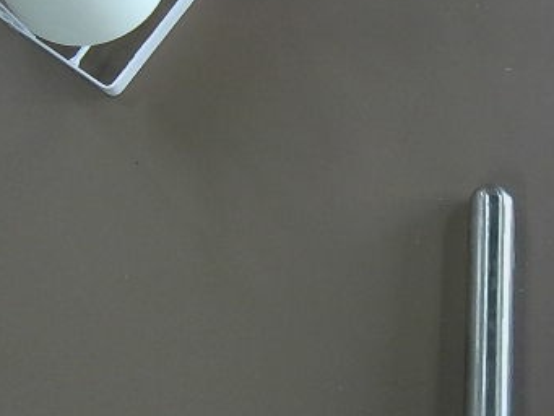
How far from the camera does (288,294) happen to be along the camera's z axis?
40.7cm

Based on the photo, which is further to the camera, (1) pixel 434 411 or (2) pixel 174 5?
(2) pixel 174 5

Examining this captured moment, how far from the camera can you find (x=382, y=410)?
397 mm

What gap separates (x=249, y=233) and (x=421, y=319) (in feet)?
0.340

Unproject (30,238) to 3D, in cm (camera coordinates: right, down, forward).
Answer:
(-13.0, 1.6, 41.8)

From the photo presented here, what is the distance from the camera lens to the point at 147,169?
420 millimetres

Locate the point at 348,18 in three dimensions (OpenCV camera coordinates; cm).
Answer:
(4.1, -10.8, 42.7)

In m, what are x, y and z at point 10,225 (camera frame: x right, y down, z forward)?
(-0.140, 0.009, 0.420)

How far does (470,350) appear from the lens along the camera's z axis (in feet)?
1.274

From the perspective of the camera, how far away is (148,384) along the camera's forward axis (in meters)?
0.405

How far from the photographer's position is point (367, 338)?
40.2 cm

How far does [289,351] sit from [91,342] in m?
0.103

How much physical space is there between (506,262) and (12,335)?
26.0 cm

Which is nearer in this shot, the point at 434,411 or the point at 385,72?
the point at 434,411

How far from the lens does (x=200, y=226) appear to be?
41.5 cm

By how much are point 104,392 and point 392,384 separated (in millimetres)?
149

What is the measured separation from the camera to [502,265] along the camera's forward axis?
1.279ft

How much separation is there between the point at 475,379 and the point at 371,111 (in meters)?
0.155

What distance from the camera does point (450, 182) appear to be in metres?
0.411

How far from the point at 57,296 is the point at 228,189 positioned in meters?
0.104
